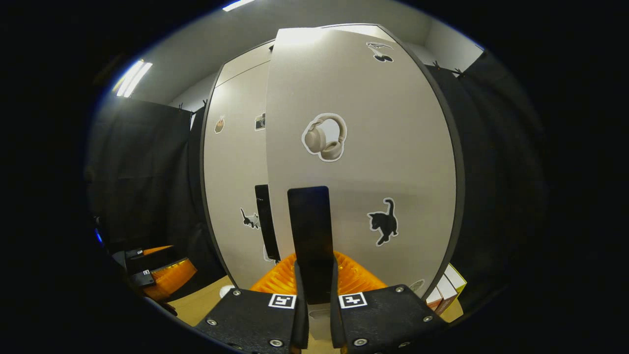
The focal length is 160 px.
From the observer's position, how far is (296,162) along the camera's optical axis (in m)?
0.159

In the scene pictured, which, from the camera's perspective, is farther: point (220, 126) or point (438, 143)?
point (220, 126)

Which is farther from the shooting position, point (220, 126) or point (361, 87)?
point (220, 126)

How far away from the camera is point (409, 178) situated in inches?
5.98

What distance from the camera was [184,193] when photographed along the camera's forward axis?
0.619 m

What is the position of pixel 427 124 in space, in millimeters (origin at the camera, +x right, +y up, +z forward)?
(135, 77, 142)

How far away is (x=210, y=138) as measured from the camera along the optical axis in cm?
32.7

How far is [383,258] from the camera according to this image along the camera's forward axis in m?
0.159

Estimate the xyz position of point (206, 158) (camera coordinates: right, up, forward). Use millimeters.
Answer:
(-280, 66, 330)

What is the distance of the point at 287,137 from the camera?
0.160m

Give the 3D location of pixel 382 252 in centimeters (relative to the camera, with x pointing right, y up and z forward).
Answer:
(8.0, -9.9, 15.9)

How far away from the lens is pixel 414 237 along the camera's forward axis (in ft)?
0.505

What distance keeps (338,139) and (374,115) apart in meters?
0.053

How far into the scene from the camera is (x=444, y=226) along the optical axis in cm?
14.6

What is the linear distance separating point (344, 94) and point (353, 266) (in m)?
0.198

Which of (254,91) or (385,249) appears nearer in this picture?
(385,249)

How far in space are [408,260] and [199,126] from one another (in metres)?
1.301

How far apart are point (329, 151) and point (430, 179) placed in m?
0.125

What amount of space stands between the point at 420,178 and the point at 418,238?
0.281ft

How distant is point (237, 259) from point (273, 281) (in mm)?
312

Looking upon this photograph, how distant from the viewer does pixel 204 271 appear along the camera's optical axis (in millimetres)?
604
